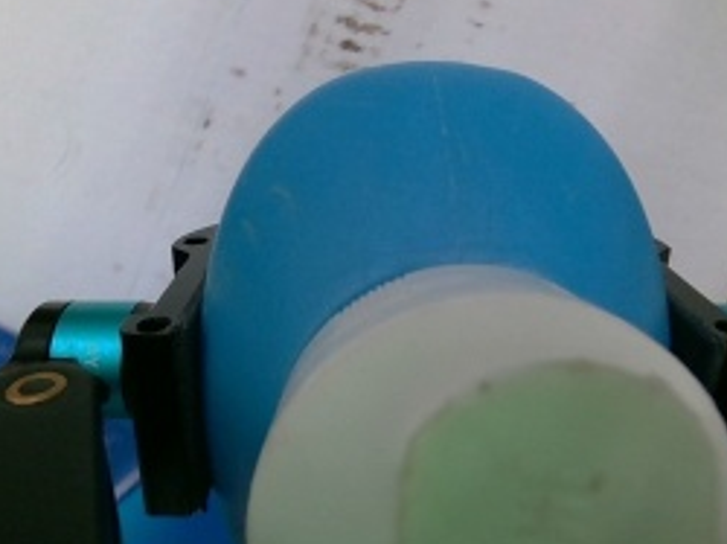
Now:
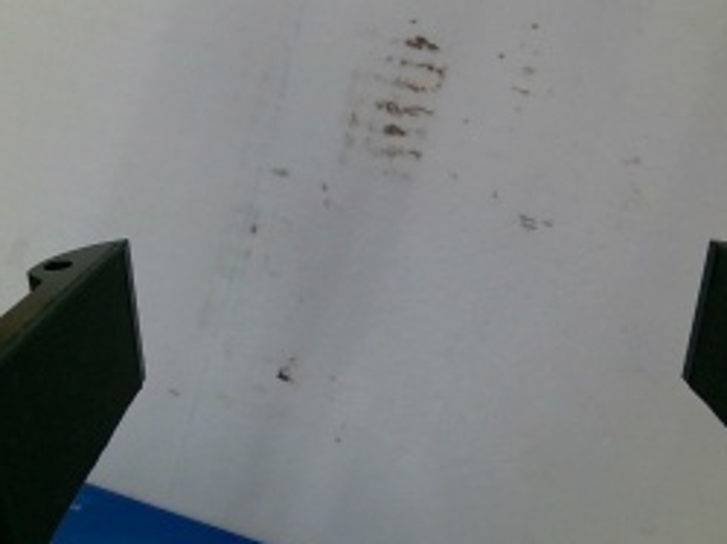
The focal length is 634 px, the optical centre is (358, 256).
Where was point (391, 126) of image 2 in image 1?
[347, 41]
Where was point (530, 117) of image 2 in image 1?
[480, 50]
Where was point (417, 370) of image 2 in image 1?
hidden
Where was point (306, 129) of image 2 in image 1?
[267, 33]
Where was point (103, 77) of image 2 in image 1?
out of view
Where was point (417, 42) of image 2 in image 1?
out of view
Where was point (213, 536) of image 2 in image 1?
hidden
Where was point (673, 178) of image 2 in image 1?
[603, 127]
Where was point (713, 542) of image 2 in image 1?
hidden
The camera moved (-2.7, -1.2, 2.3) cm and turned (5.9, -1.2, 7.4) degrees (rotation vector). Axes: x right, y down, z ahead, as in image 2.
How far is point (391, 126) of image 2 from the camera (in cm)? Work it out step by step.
Match in image 1: (347, 41)
Lens distortion: small
Without the rotation = (347, 41) rotated by (-5.9, 1.2, -7.4) degrees = (338, 114)
Parallax in x = 338 - 391 = -53 px
Pixels from centre = 338 - 358 = -20 px
Depth = (focal length · move right - pixels from centre · move ahead) / parallax = (634 · (-2.7) - (-20) · 2.3) / (-53) = (-1711.8 - (-46)) / (-53) = -1665.8 / (-53) = 31.4 cm
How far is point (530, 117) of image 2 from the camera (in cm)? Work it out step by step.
Match in image 1: (480, 50)
Lens distortion: small
Without the rotation = (480, 50) rotated by (-5.9, 1.2, -7.4) degrees = (467, 105)
Parallax in x = 467 - 530 = -63 px
Pixels from centre = 467 - 358 = 109 px
Depth = (focal length · move right - pixels from centre · move ahead) / parallax = (634 · (-2.7) - 109 · 2.3) / (-63) = (-1711.8 - 250.7) / (-63) = -1962.5 / (-63) = 31.2 cm
